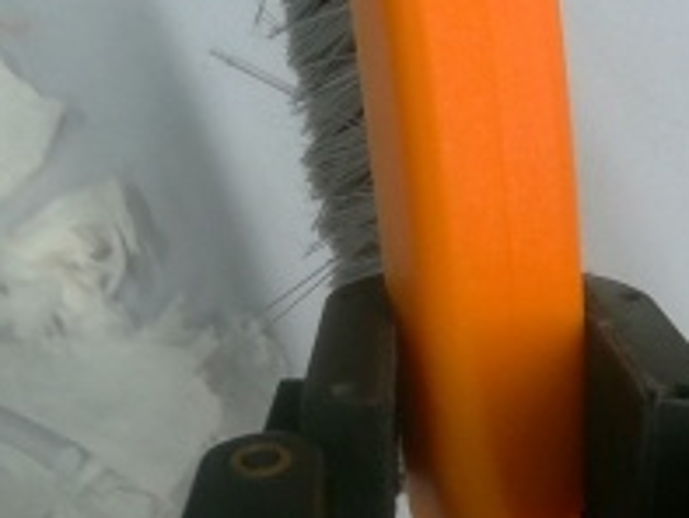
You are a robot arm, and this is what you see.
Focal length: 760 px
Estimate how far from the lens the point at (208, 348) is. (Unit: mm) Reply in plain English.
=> 201 millimeters.
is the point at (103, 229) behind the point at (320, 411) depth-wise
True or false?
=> true
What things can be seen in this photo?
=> An orange brush with grey bristles, dark gripper jaws, crumpled white material, a pale surface
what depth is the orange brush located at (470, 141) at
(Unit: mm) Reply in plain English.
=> Its depth is about 84 millimeters.
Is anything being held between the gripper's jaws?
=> Yes, the jaws are holding something.
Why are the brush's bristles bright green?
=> They aren't green; they're grey.
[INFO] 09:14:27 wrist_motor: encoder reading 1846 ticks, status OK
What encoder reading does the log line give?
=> 1846 ticks
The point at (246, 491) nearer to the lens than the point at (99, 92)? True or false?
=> true
